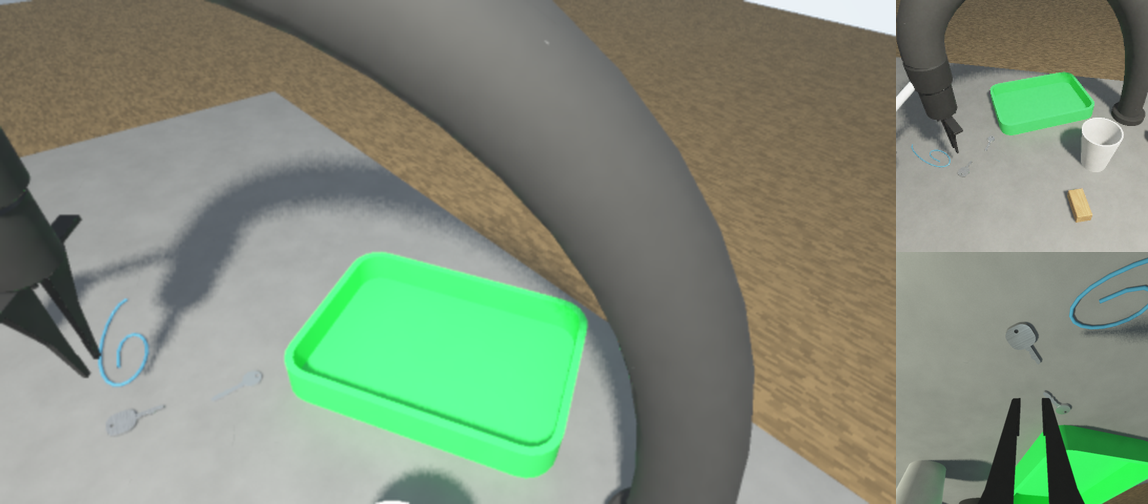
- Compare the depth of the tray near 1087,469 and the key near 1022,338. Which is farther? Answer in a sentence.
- The tray, it's more distant.
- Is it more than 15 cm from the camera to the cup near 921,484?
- yes
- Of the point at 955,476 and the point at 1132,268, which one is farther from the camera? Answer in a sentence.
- The point at 955,476 is the more distant one.
